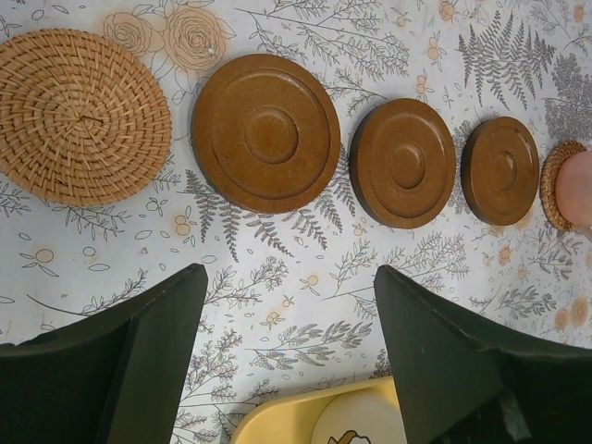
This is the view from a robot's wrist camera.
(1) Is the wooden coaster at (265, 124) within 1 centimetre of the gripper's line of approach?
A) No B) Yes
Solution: A
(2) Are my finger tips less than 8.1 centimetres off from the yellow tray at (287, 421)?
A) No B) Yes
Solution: A
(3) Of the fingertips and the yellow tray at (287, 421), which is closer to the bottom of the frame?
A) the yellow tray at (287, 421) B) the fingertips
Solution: A
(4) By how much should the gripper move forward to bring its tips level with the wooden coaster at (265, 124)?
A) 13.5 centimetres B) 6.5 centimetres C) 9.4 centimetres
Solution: A
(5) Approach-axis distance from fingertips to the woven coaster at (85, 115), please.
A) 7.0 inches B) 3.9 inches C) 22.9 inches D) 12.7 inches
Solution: B
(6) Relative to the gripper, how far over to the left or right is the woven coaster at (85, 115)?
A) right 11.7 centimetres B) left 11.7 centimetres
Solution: B
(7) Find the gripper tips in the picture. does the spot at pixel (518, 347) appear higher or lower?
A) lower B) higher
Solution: A
